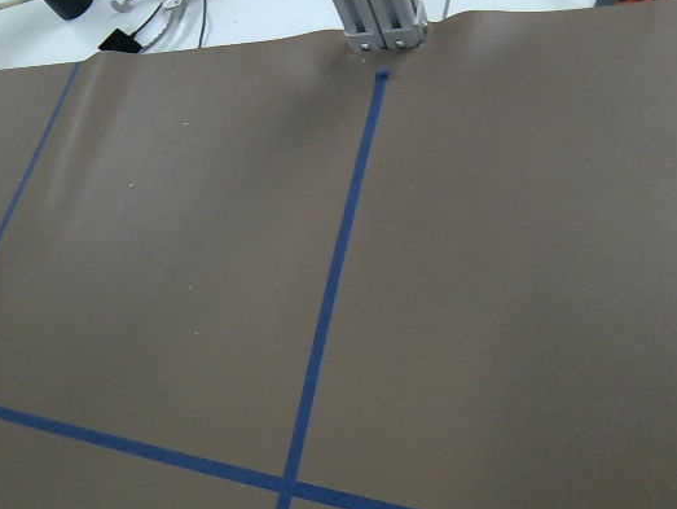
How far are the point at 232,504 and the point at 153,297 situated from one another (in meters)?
0.192

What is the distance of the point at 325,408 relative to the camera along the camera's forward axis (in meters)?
0.423

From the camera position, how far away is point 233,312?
0.484m

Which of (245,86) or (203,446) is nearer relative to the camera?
(203,446)

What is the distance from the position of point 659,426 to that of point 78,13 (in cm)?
98.2

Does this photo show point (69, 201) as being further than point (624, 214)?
Yes

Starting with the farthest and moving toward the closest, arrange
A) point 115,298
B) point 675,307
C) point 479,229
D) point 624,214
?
point 115,298
point 479,229
point 624,214
point 675,307

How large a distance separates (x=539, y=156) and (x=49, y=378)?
1.479 feet

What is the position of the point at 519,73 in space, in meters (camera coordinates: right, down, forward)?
(0.145, -0.145, 0.481)

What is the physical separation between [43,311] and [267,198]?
0.245 m

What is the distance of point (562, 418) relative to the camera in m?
0.368

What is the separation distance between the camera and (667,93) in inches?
16.92

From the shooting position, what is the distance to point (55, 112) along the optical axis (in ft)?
2.250

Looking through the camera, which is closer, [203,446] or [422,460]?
[422,460]

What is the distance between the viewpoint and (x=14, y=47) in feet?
3.235

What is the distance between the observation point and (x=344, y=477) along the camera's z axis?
1.310 feet

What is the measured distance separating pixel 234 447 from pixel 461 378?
0.563 feet

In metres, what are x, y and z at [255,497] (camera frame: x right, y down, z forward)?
(-0.058, 0.169, 0.415)

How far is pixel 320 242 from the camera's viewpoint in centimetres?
48.2

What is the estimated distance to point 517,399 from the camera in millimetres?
381

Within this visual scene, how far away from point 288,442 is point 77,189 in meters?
0.365

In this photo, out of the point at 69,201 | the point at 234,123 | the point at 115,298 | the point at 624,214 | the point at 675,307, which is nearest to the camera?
the point at 675,307

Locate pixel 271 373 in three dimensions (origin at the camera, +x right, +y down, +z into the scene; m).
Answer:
(-0.051, 0.090, 0.450)
